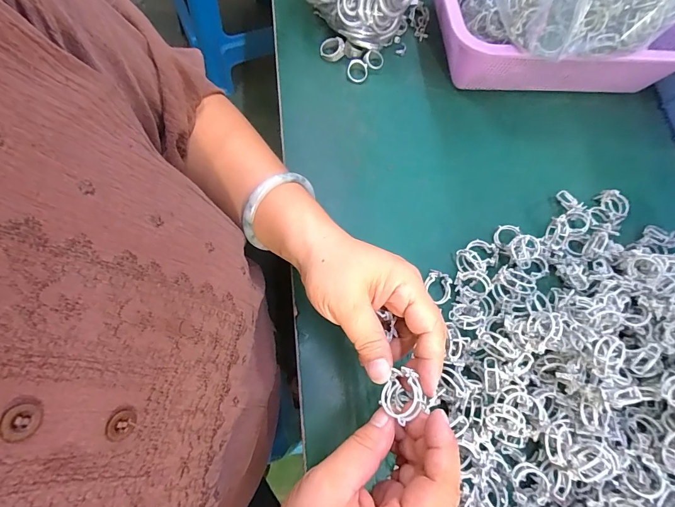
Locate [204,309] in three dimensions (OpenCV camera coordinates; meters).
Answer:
(-0.074, 0.031, 0.200)

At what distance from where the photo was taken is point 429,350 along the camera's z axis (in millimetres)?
218

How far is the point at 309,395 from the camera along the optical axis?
0.296m

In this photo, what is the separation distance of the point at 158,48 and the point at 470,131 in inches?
12.33

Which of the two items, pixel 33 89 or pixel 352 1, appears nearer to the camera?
pixel 33 89

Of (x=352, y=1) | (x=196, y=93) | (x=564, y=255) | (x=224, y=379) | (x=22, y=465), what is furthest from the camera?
(x=352, y=1)

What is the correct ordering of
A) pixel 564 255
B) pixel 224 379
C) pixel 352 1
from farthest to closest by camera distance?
pixel 352 1 > pixel 564 255 > pixel 224 379

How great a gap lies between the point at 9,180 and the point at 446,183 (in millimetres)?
349

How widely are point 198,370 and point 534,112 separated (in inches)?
17.81

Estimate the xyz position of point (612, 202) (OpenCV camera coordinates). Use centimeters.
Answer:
(29.3, -5.4, 38.2)

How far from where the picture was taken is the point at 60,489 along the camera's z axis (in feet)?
0.458

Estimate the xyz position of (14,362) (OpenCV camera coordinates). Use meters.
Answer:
(-0.120, 0.041, 0.133)

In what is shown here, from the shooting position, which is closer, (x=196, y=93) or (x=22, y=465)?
(x=22, y=465)

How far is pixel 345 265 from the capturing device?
0.762 ft

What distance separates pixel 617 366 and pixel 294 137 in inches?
14.19

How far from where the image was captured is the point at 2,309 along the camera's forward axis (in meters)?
0.132

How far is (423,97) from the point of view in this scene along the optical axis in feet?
1.366

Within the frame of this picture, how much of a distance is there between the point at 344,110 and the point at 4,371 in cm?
35.8

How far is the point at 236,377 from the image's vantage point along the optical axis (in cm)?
22.8

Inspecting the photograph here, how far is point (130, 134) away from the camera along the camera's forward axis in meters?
0.189

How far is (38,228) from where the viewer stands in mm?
144

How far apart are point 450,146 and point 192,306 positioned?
0.320 metres

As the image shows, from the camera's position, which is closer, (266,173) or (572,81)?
(266,173)
